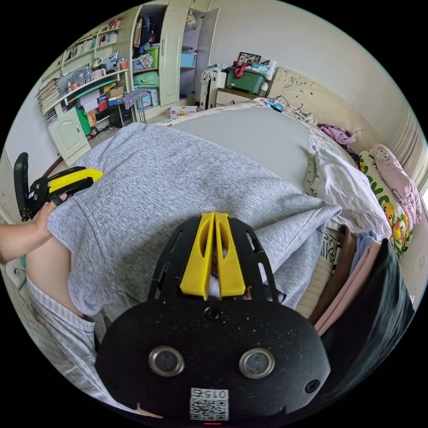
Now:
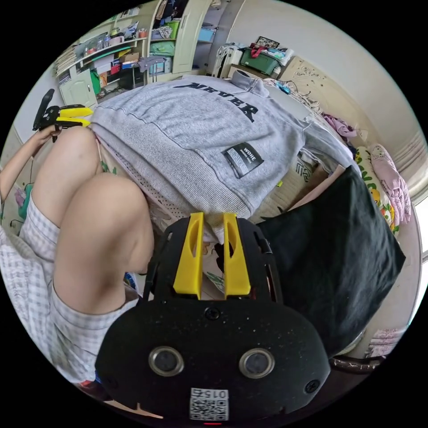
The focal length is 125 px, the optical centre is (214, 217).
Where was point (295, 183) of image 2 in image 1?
[318, 279]
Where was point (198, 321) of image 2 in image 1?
on the gripper
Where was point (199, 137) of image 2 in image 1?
hidden
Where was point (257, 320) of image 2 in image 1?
on the gripper
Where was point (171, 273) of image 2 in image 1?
on the gripper
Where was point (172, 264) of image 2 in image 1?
on the gripper
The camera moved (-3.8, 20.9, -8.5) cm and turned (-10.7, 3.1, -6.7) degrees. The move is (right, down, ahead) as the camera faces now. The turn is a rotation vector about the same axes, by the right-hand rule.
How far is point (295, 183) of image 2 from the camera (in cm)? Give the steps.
In image 1: (318, 279)
Lens distortion: too large to triangulate
Depth by eye ≈ 30.7 cm
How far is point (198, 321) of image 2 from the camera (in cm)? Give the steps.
In image 1: it moves with the camera, so can't triangulate
Depth by eye ≈ 4.1 cm
